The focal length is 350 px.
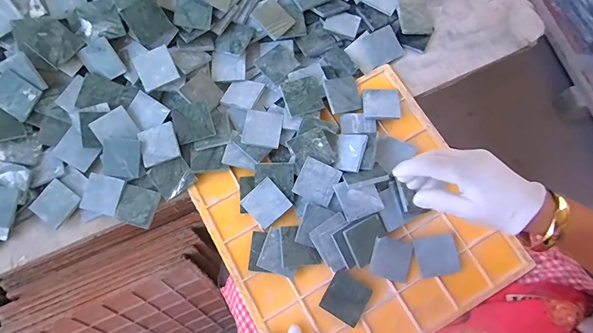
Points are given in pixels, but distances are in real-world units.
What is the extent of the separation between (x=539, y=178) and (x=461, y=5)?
620 millimetres

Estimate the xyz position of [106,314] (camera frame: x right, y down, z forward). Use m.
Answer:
(-0.335, 0.261, 0.623)

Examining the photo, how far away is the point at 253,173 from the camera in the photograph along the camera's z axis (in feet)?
1.519

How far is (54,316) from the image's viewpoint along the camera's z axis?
1.894 ft

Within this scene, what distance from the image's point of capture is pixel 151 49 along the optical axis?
48.8 cm

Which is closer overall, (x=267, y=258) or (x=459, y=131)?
(x=267, y=258)

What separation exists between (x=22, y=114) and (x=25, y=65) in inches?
2.51

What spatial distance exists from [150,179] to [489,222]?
40.5cm

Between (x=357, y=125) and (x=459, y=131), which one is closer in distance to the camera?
(x=357, y=125)

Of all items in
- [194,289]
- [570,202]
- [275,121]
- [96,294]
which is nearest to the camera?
[570,202]

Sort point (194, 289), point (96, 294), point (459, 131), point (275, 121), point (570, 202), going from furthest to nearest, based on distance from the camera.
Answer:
1. point (459, 131)
2. point (194, 289)
3. point (96, 294)
4. point (275, 121)
5. point (570, 202)

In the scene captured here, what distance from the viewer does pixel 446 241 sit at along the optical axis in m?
0.435

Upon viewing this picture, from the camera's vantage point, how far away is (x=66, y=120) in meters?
0.479

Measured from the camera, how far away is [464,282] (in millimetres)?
425

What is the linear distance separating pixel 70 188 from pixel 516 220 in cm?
52.5

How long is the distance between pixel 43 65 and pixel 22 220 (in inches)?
8.19

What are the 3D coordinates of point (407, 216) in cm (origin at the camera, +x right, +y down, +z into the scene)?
(13.7, 6.2, 43.6)

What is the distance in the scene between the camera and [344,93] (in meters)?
0.483

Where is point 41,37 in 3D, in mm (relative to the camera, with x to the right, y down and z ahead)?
(-328, -166, 455)

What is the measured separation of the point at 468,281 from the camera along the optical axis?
0.424m

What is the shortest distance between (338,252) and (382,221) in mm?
66

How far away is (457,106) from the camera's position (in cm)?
104.0
